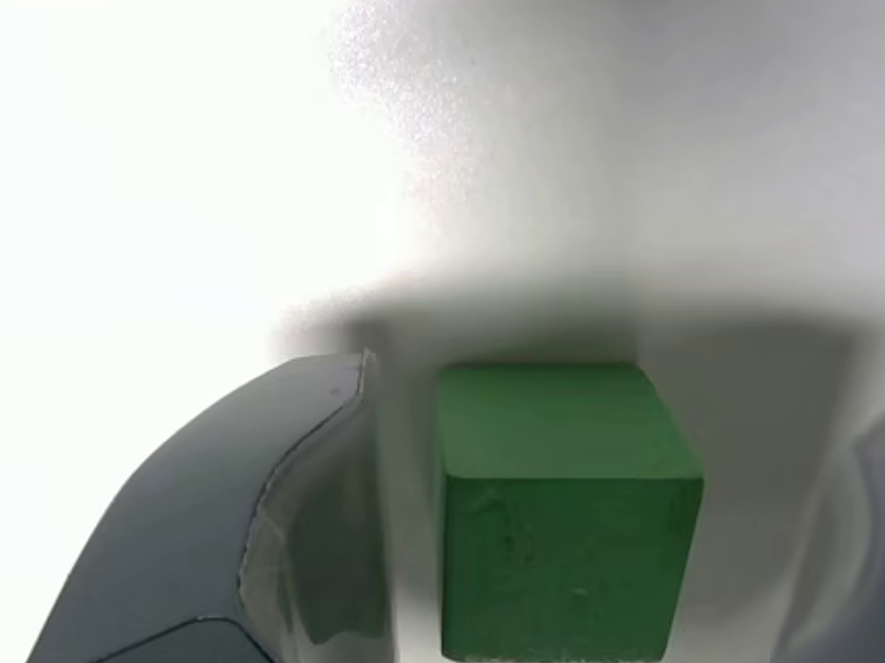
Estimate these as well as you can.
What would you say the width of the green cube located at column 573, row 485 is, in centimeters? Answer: 3.8 cm
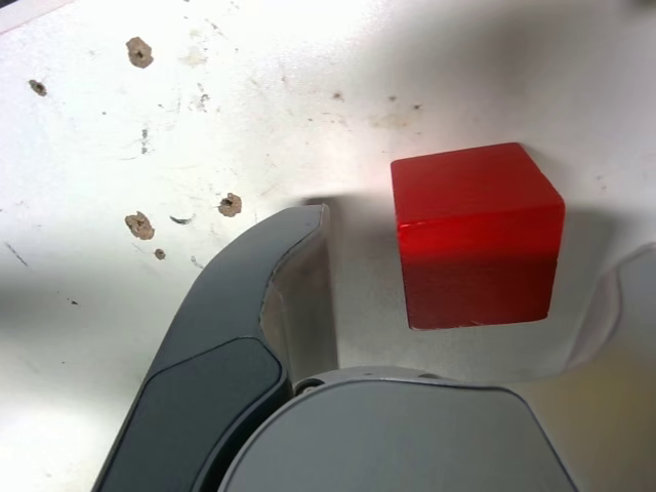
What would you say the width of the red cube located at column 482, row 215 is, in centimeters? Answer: 3.9 cm
